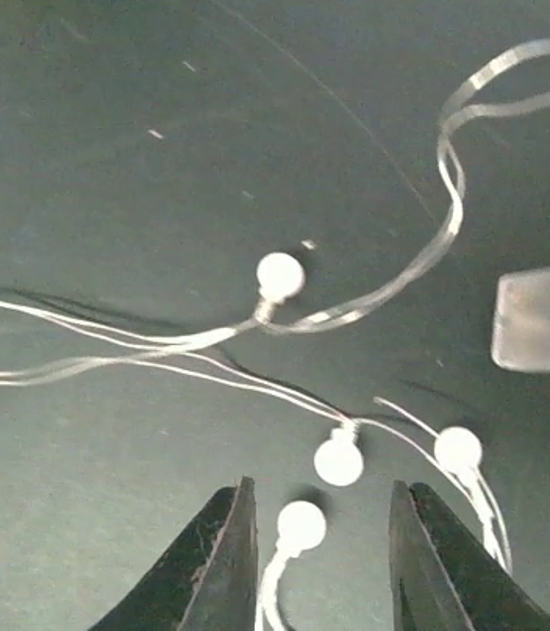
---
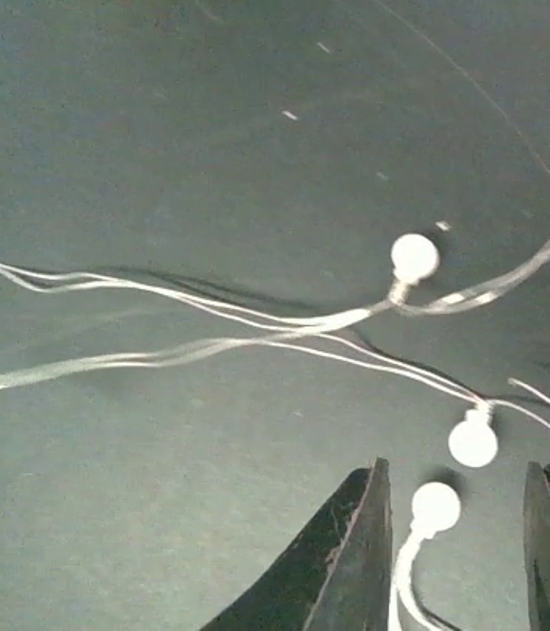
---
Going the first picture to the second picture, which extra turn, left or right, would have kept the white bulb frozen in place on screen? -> right
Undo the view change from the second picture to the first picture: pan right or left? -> left
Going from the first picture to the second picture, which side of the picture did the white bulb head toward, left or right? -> right
